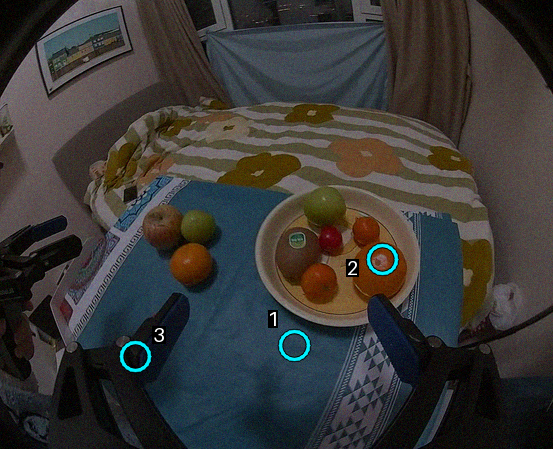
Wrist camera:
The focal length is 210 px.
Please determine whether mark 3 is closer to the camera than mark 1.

Yes.

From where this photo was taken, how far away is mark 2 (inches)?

About 7.6 in.

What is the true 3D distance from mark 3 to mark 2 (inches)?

It's about 8.3 in.

